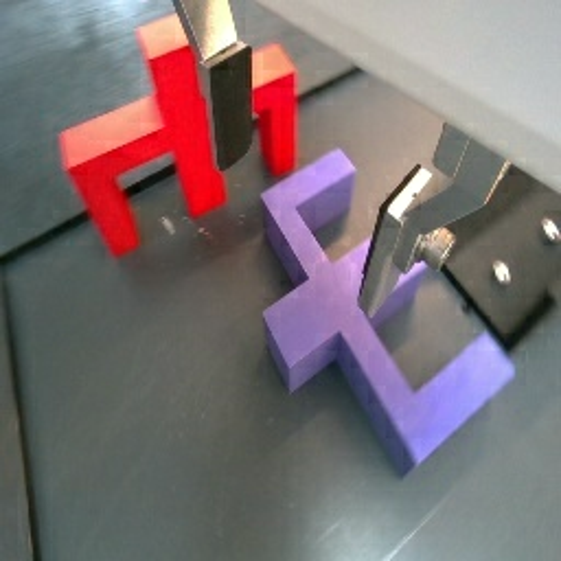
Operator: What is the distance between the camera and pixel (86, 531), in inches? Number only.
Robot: 7.1
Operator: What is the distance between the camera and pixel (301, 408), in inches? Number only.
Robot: 8.0
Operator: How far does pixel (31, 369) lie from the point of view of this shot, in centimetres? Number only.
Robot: 22.3
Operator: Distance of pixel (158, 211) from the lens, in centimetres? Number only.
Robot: 27.8
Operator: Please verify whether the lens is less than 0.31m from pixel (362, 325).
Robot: yes
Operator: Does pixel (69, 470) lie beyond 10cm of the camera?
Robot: yes
